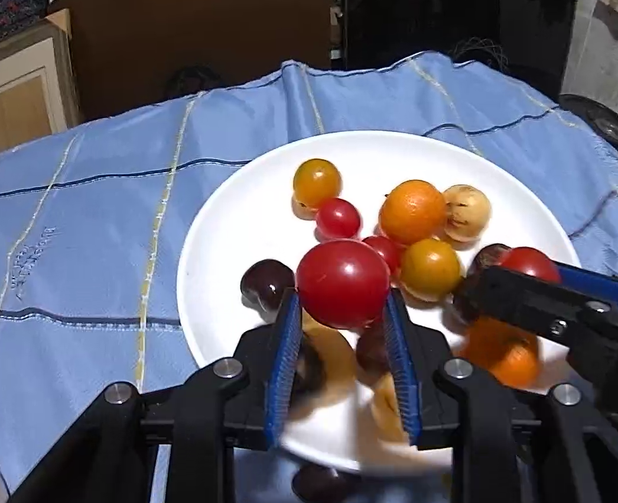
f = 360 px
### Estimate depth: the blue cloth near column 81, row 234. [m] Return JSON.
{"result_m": 0.275}

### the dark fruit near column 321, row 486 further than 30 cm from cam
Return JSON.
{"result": false}

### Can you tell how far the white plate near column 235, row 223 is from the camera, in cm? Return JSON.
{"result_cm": 24.8}

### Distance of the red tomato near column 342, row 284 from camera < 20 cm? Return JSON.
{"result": true}

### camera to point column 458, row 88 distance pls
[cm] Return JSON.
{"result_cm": 40.6}

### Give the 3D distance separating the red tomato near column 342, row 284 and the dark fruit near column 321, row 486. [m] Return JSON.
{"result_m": 0.104}

